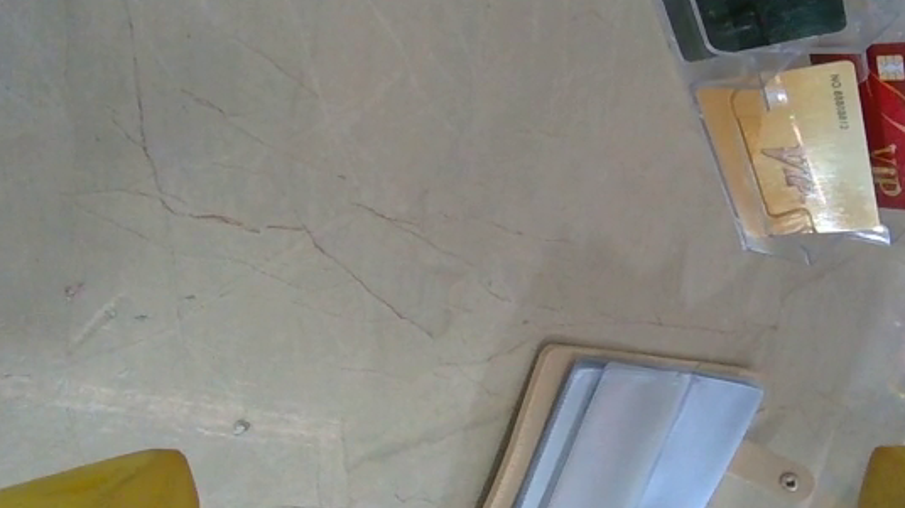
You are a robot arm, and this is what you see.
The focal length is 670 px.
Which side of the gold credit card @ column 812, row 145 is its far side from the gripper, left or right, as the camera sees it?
right
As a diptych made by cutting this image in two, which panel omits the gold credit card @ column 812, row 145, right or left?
left
